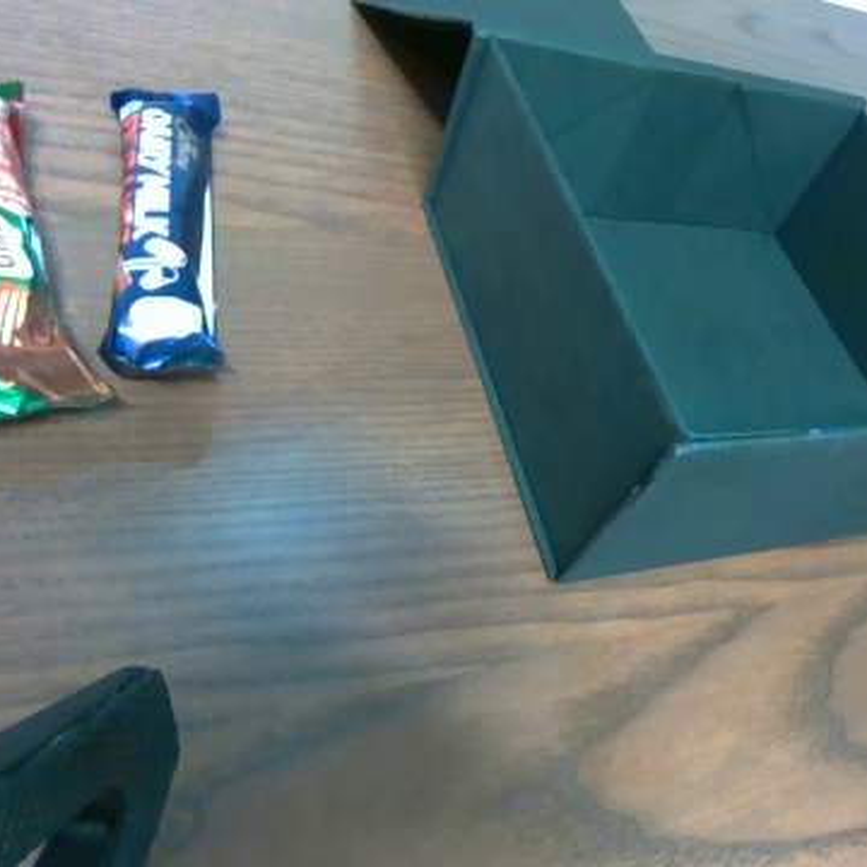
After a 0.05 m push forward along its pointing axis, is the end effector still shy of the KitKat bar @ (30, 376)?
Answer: yes
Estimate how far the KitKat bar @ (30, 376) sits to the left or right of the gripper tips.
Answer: left 131 mm
